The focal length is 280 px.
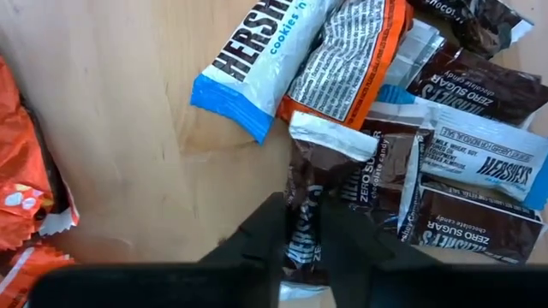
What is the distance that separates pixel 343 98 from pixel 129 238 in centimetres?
9.4

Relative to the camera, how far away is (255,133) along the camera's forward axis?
0.102m

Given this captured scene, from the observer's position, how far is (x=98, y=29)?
0.100 meters

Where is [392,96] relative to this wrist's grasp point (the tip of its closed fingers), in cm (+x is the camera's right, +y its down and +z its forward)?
(3.7, -4.4, 0.4)

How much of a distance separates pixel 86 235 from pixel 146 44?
0.075 metres

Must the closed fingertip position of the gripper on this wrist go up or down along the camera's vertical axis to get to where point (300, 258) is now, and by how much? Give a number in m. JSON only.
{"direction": "down", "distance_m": 0.017}

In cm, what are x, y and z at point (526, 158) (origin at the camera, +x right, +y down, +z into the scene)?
(10.6, 0.1, 11.6)

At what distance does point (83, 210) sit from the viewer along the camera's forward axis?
101 millimetres

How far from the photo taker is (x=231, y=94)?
3.84 inches

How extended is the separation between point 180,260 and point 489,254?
0.133 meters

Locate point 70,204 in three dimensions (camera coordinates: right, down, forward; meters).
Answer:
(-0.070, 0.016, 0.094)

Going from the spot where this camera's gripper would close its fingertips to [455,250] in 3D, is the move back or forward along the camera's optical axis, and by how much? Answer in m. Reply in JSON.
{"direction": "forward", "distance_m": 0.019}

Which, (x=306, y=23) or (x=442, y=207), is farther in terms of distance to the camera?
(x=442, y=207)

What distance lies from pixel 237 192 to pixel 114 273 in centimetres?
7.6

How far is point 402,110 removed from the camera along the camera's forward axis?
0.343ft

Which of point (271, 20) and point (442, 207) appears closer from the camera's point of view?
point (271, 20)

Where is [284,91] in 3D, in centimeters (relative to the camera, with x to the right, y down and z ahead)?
(0.3, -2.3, 10.0)

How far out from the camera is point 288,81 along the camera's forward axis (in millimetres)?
98

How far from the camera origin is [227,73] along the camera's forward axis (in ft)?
0.318

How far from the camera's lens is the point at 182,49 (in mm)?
105

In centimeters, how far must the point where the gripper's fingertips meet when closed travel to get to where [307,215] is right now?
1.4

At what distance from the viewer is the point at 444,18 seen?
114 mm

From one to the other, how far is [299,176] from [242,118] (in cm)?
2.9

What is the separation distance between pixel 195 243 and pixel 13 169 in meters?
0.063
